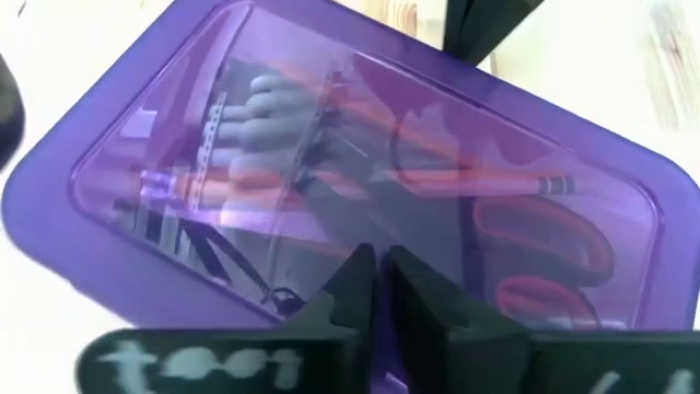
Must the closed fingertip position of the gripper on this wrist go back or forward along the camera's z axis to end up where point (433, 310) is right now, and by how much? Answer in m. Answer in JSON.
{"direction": "back", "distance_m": 0.043}

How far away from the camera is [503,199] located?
0.13 meters

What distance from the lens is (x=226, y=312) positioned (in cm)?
11.5

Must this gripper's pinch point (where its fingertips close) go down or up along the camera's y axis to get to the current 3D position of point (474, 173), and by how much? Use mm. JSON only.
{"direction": "up", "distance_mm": 29}

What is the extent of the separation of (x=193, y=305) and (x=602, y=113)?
0.22 meters

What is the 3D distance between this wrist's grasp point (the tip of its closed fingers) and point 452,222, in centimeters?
3.5

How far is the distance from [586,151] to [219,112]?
0.14 meters

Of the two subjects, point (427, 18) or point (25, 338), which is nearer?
point (25, 338)

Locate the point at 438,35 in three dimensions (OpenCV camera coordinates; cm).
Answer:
(4.8, -9.2, 19.6)

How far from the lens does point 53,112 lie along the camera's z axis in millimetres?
161

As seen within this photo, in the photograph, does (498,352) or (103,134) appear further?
(103,134)

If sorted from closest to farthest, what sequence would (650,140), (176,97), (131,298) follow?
1. (131,298)
2. (176,97)
3. (650,140)

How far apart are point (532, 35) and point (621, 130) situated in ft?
0.24

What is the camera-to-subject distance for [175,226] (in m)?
0.12

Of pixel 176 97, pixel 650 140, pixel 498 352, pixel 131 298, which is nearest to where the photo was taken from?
pixel 498 352

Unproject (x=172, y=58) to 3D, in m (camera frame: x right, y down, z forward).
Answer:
(-0.072, -0.057, 0.141)

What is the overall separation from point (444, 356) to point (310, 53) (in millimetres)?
126

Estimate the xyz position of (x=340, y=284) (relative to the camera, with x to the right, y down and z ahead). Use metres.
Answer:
(-0.003, 0.018, 0.078)

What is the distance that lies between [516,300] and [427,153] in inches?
2.39

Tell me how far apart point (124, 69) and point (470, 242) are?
148 mm

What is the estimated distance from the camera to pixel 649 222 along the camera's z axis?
0.422ft

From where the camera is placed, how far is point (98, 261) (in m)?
0.12

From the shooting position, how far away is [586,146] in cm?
13.6

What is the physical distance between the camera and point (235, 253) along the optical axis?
0.403ft

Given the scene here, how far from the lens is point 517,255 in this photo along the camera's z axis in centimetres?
12.6

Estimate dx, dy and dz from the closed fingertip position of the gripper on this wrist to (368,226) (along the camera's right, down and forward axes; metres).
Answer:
(-0.004, -0.010, 0.020)

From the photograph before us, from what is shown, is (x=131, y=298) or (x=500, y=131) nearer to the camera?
(x=131, y=298)
